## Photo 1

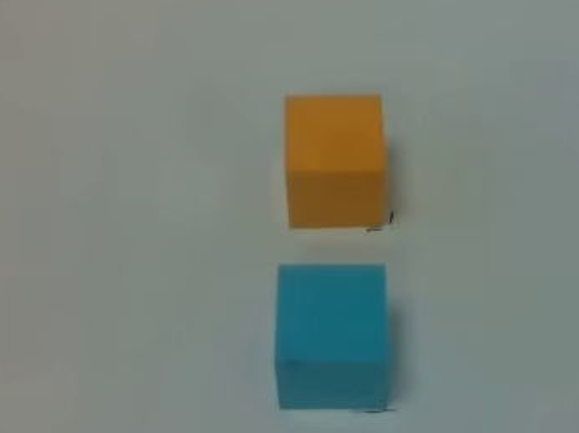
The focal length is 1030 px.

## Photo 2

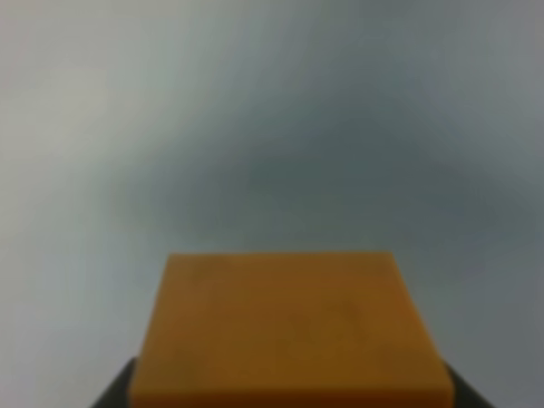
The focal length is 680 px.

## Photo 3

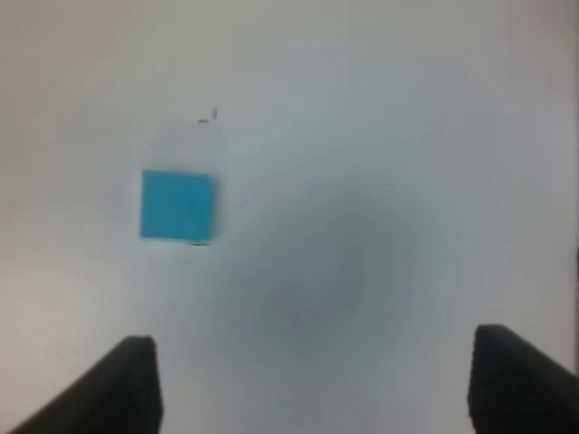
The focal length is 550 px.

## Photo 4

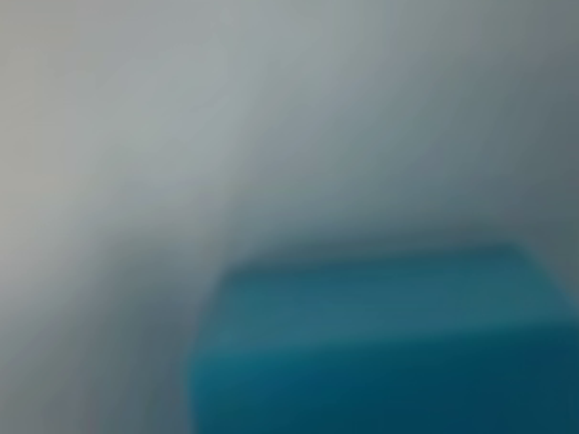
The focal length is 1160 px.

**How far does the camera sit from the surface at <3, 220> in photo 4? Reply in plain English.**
15.8 cm.

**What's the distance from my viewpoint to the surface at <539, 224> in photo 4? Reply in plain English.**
15.5 cm, roughly.

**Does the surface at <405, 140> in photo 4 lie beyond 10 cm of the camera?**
Yes.

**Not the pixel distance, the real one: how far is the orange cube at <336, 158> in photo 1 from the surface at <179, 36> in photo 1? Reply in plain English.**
approx 14.0 cm

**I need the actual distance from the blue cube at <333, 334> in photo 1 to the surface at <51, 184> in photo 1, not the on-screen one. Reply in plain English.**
The distance is about 16.3 cm.

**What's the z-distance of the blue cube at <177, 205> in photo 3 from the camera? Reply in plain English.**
Approximately 32.8 cm.

